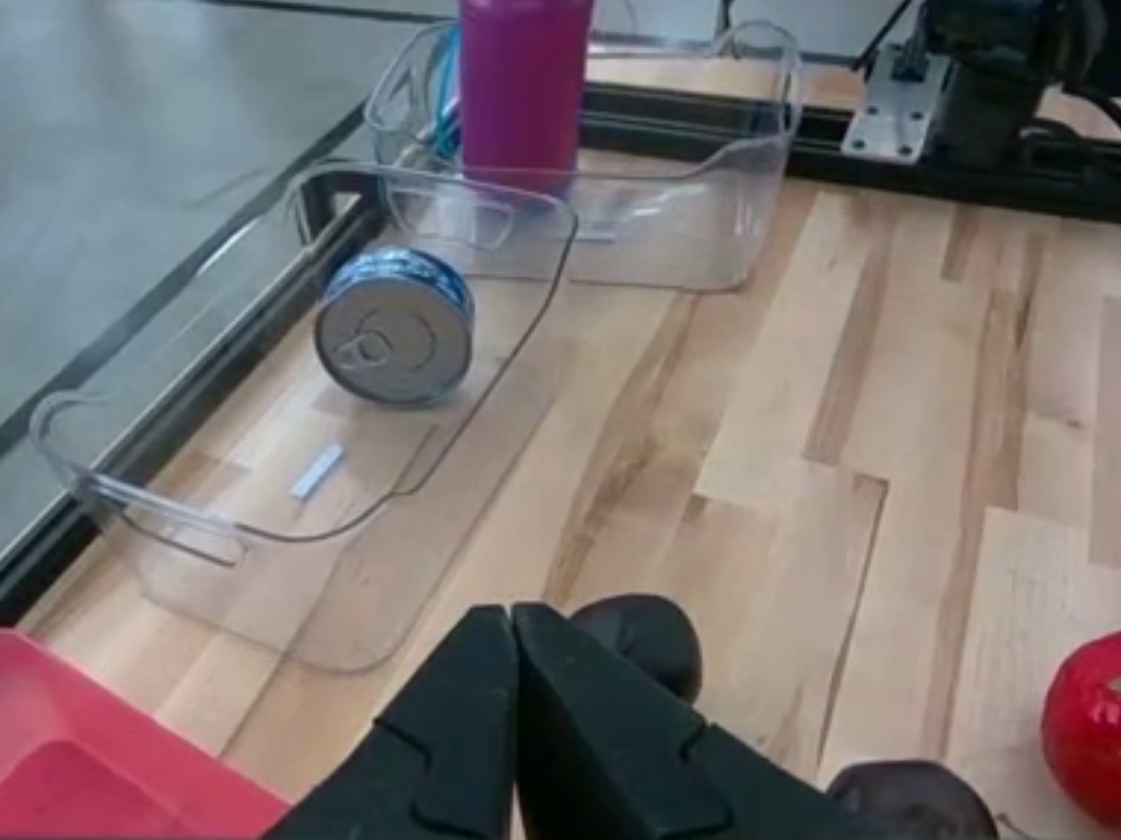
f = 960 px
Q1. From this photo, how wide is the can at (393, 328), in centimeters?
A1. 8 centimeters

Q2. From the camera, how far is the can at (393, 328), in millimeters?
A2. 508 millimeters

